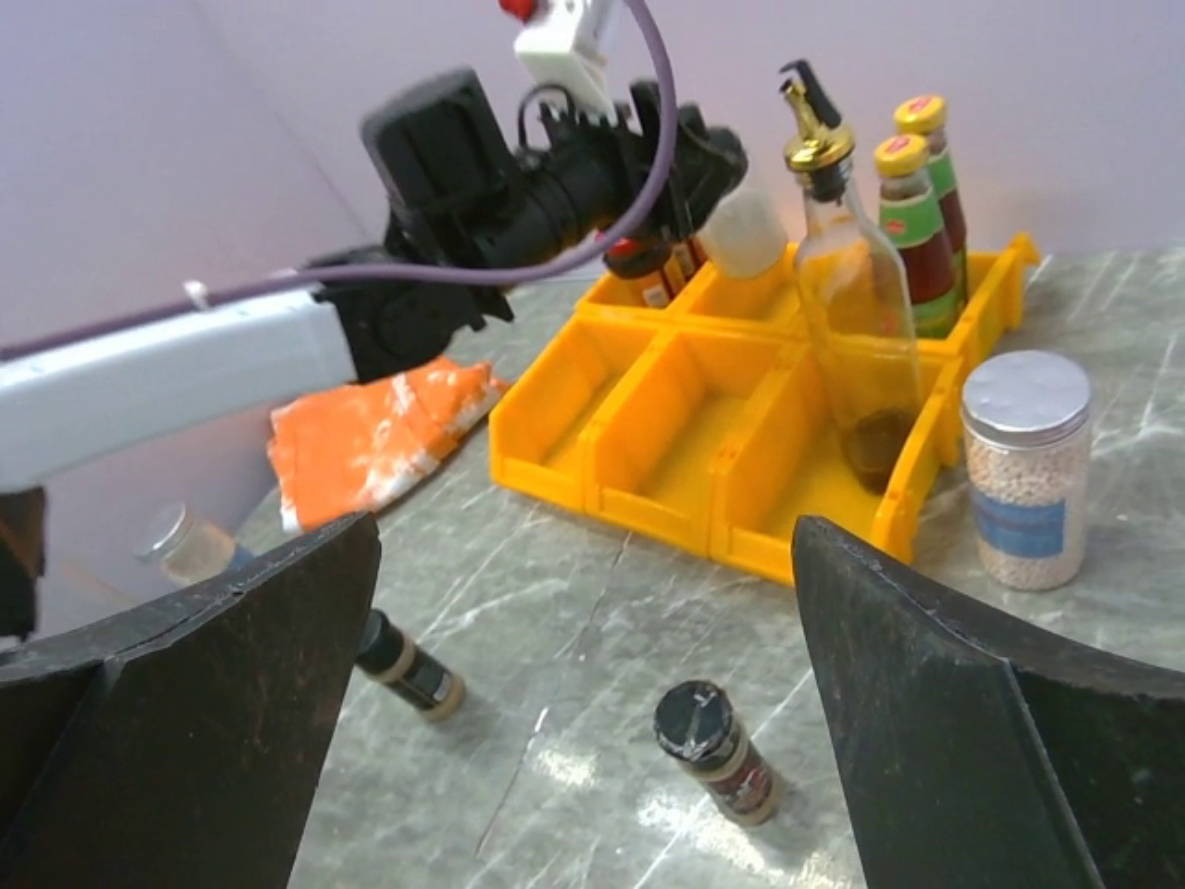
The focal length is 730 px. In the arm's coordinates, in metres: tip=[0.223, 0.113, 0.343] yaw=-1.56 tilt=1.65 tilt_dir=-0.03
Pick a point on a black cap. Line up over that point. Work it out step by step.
Black cap: at (693, 713)
Where the gripper would land: below the image
Error right in the image ≈ -0.054 m
Error up in the image ≈ 0.070 m
Image right, in the arm's axes = (cos(yaw), sin(yaw)) = (cos(-1.56), sin(-1.56)) = (0.011, -1.000)
Image up, in the arm's axes = (-sin(yaw), cos(yaw)) = (1.000, 0.011)
Move = error right * image right + error up * image up = -0.054 * (0.011, -1.000) + 0.070 * (1.000, 0.011) = (0.069, 0.055) m
Target = tip + move = (0.223, 0.113) + (0.069, 0.055) = (0.292, 0.168) m
Distance to move = sqrt(0.069^2 + 0.055^2) = 0.088 m
Already lined up (within 0.02 m)? 0.088 >= 0.02, so no
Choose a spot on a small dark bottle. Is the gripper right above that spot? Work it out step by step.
Small dark bottle: at (389, 658)
Where the gripper would land: below the image
Error right in the image ≈ -0.273 m
Error up in the image ≈ 0.154 m
Image right, in the arm's axes = (cos(yaw), sin(yaw)) = (cos(-1.56), sin(-1.56)) = (0.011, -1.000)
Image up, in the arm's axes = (-sin(yaw), cos(yaw)) = (1.000, 0.011)
Move = error right * image right + error up * image up = -0.273 * (0.011, -1.000) + 0.154 * (1.000, 0.011) = (0.151, 0.275) m
Target = tip + move = (0.223, 0.113) + (0.151, 0.275) = (0.374, 0.388) m
Distance to move = sqrt(0.151^2 + 0.275^2) = 0.314 m
Lined up (within 0.02 m)? 0.314 >= 0.02, so no
